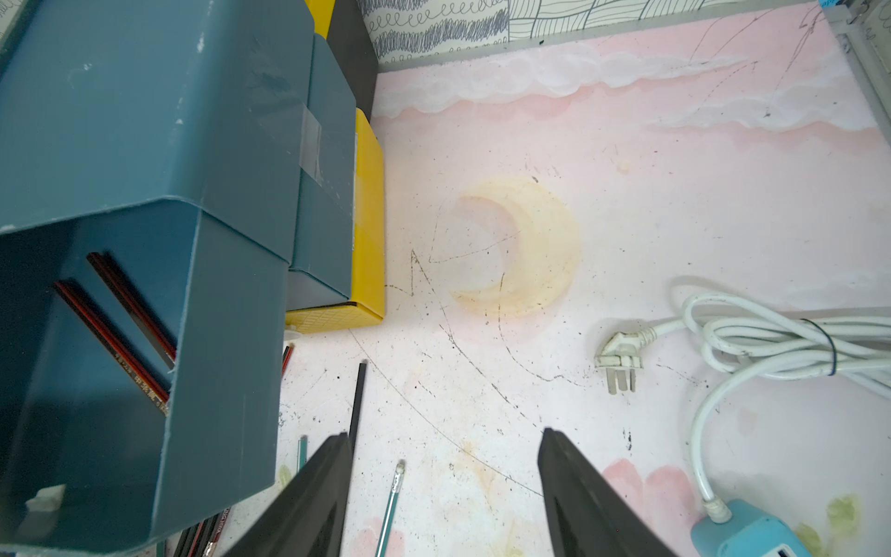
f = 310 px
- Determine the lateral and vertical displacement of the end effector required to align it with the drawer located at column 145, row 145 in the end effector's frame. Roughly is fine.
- Left: 5 inches; up: 3 inches
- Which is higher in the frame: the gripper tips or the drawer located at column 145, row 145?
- The drawer located at column 145, row 145
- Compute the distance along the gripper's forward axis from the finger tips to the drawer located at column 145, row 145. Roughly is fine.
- 3 inches
